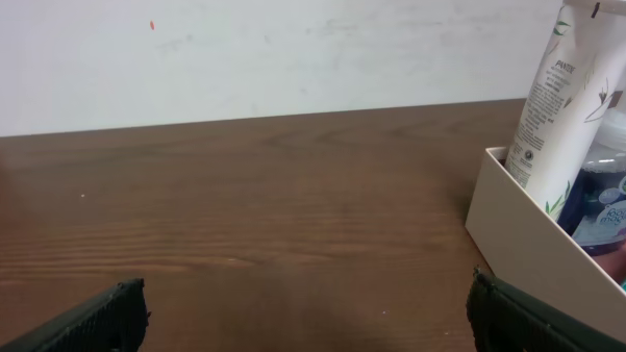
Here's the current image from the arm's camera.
What planar move lines the claw up with the tube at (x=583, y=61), no forward motion in centimetres?
Answer: Right: 17.8 cm / up: 4.3 cm
Along the approach direction, how far must the gripper still advance to reach the tube in centimetres?
Answer: 14.9 cm
